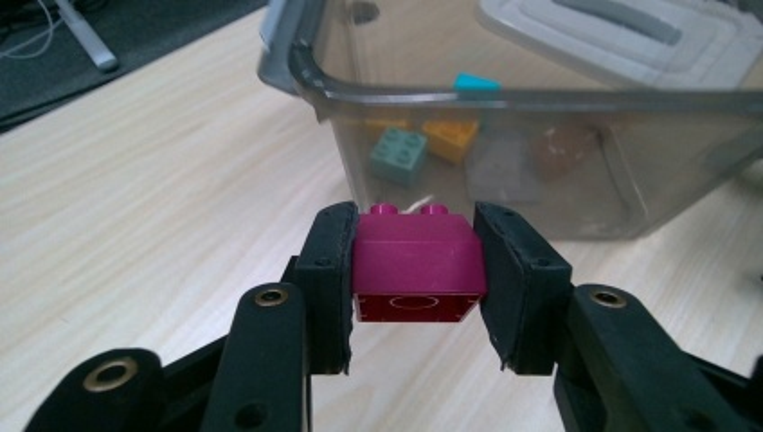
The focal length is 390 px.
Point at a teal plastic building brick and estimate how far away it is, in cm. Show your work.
Position in the image: (398, 153)
Edges: (375, 147), (421, 163)
Span in the image = sqrt((421 - 375)^2 + (163 - 147)^2) = 49 px
Physical span ≈ 2.3 cm
Distance = focal length * physical span / span in the image = 390 * 2.3 / 49 = 18.3 cm
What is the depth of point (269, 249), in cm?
25.8
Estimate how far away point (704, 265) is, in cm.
24.4
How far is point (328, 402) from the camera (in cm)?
20.5
